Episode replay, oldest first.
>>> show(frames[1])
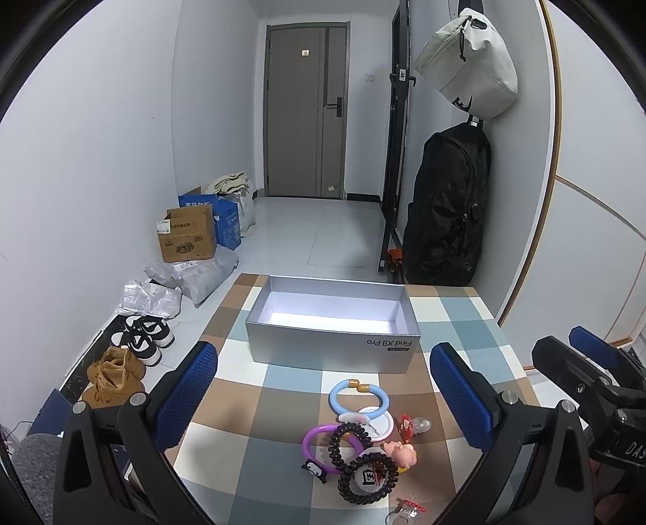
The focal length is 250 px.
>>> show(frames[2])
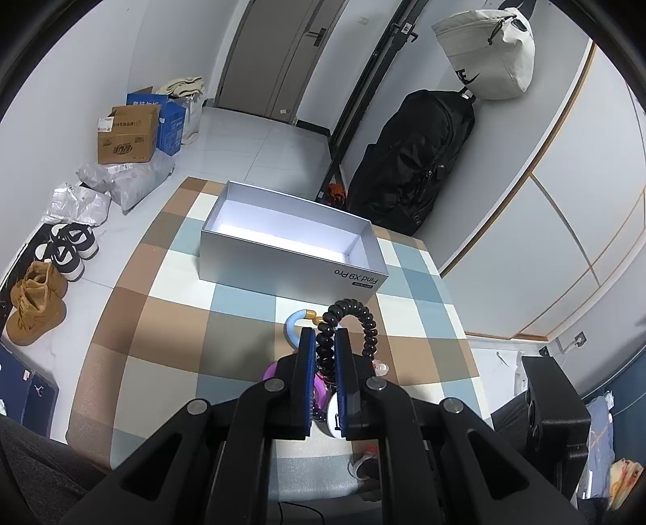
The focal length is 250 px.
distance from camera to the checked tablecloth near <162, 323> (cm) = 18.0
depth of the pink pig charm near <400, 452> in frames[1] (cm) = 16.2
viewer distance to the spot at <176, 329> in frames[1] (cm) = 85.9
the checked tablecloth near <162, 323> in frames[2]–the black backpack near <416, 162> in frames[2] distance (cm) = 54.6
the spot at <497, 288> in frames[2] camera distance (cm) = 61.8
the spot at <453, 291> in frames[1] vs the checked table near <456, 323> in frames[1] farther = spot at <453, 291> in frames[1]
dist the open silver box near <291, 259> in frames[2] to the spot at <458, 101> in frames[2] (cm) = 57.6
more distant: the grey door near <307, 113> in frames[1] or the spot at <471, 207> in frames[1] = grey door near <307, 113> in frames[1]
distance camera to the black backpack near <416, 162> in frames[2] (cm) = 48.3
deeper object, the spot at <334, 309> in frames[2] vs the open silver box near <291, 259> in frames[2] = open silver box near <291, 259> in frames[2]
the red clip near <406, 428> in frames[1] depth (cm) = 18.7
